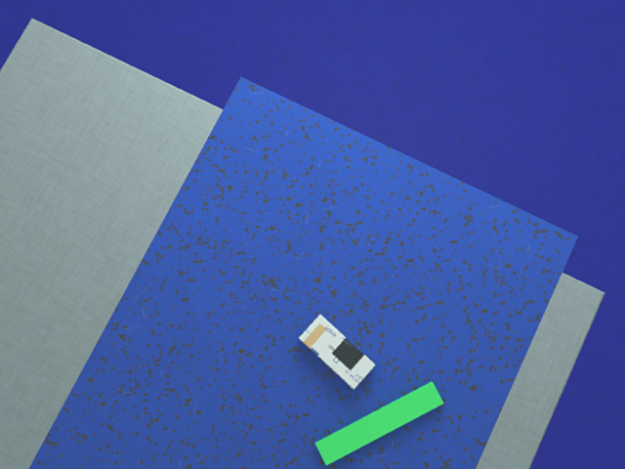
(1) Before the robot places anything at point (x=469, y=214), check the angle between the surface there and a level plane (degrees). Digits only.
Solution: 0
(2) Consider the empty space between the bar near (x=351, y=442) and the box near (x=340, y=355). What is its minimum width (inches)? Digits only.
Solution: 1.2
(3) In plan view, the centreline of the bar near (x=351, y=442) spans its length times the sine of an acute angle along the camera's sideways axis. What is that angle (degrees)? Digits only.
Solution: 65
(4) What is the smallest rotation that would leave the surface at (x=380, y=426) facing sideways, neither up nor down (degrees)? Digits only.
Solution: 90
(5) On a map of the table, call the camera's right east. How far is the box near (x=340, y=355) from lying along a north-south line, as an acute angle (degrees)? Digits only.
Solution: 45
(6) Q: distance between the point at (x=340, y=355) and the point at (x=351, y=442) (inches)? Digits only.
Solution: 3.5
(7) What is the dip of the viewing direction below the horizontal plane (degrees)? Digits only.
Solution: 80
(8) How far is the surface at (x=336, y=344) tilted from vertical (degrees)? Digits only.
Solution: 90
